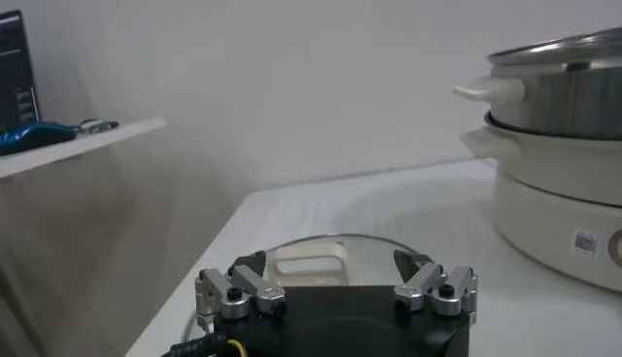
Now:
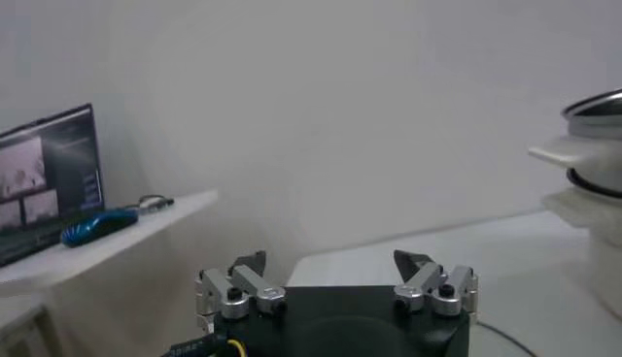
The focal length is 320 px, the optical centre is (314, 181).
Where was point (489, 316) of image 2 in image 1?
[406, 239]
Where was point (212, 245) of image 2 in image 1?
[162, 177]
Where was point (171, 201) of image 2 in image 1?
[115, 123]
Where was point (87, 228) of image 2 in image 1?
[16, 137]
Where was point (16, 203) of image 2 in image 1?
out of view
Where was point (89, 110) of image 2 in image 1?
[19, 18]
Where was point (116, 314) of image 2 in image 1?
[62, 242]
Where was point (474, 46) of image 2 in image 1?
out of view
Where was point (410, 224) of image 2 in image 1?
[356, 165]
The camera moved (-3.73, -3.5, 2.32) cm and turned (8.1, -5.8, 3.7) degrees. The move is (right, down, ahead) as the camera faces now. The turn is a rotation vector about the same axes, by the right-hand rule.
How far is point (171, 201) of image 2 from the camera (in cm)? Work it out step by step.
In image 1: (115, 123)
Lens distortion: small
With the camera's turn undone = (115, 123) rotated by (-8.1, 5.8, -3.7) degrees = (158, 182)
Disparity in y = 182 − 201 = -19 px
Pixels from centre = 182 − 181 = 1 px
Depth = (focal length × move down − pixels from centre × move ahead) / disparity = (320 × (-3.5) − 1 × 2.32) / (-19) = (-1120 − 2.32) / (-19) = -1122.32 / (-19) = 59.1 cm
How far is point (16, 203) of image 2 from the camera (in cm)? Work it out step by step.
In image 1: out of view, so can't triangulate
Estimated depth ≈ 73.1 cm
